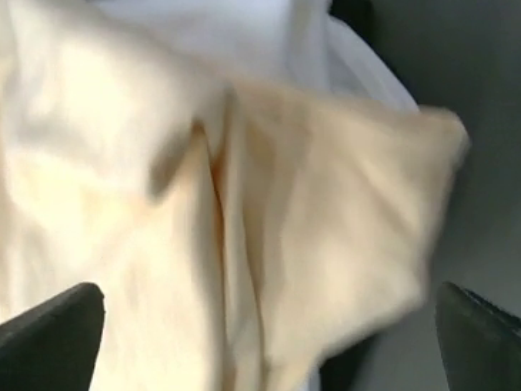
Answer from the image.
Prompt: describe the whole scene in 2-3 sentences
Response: A blurry close-up of crumpled cream or pale peach fabric fills most of the view, with some whiter fabric behind it at the top. A dark grey surface shows along the right side. Two dark gripper fingertips poke in at the lower left and right edges.

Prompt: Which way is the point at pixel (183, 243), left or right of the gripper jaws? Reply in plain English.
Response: Left, that's it.

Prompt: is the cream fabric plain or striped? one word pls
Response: Plain

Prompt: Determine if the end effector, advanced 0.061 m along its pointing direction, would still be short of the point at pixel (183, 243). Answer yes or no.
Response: No.

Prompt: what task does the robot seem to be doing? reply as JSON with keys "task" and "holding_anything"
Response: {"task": "handling cloth, probably about to grasp it", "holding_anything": false}

